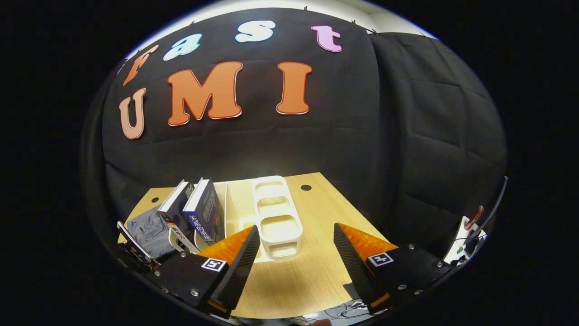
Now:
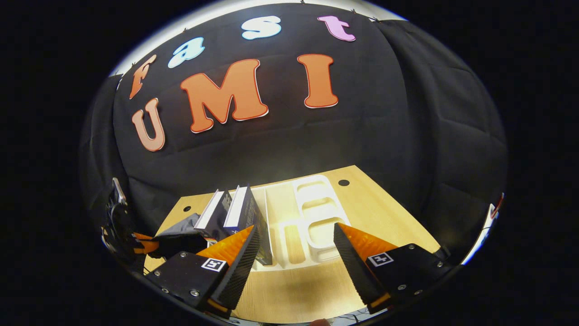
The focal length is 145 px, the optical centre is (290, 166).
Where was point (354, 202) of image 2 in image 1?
[313, 206]
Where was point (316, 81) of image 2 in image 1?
[291, 89]
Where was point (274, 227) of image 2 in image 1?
[234, 223]
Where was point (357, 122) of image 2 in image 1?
[324, 131]
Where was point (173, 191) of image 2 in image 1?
[144, 182]
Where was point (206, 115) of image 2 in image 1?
[185, 110]
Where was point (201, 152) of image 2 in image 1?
[174, 146]
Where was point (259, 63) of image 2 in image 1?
[242, 66]
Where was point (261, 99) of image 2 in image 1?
[236, 101]
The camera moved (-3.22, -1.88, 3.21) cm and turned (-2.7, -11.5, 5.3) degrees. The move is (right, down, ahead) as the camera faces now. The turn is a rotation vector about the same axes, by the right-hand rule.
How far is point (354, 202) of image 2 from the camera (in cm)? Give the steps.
Same point in image 1: (313, 206)
Lens distortion: too large to triangulate
Depth by eye ≈ 51.9 cm
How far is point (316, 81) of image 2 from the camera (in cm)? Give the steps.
Same point in image 1: (291, 89)
Lens distortion: too large to triangulate
Depth by eye ≈ 50.9 cm
